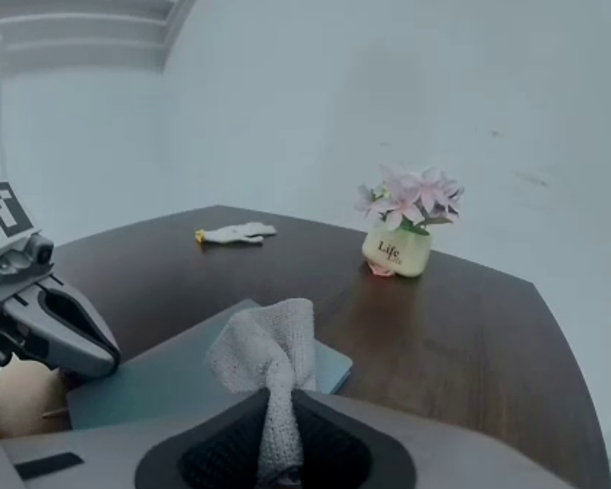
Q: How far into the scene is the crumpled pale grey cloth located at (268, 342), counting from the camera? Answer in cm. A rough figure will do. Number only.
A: 12
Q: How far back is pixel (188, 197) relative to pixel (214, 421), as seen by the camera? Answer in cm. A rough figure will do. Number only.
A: 115
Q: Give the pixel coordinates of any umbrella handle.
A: can't see any umbrella handle
